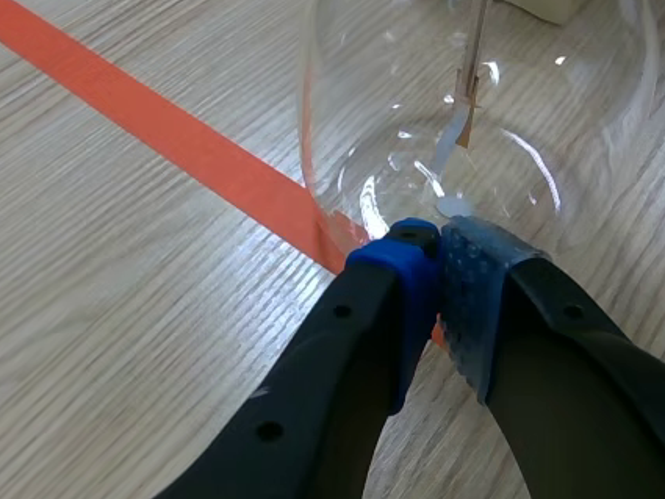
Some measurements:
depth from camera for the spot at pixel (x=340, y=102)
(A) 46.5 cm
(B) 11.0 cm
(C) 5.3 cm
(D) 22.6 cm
(D) 22.6 cm
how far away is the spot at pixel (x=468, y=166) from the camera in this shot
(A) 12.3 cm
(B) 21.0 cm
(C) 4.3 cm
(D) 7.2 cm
(B) 21.0 cm
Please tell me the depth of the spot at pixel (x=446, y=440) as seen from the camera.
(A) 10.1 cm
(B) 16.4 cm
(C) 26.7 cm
(B) 16.4 cm
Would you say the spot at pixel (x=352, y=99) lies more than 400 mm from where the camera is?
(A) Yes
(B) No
(B) No
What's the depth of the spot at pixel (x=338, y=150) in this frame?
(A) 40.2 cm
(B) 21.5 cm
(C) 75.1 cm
(B) 21.5 cm
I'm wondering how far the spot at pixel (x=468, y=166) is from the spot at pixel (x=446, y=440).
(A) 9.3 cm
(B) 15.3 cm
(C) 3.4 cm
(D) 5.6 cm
(A) 9.3 cm
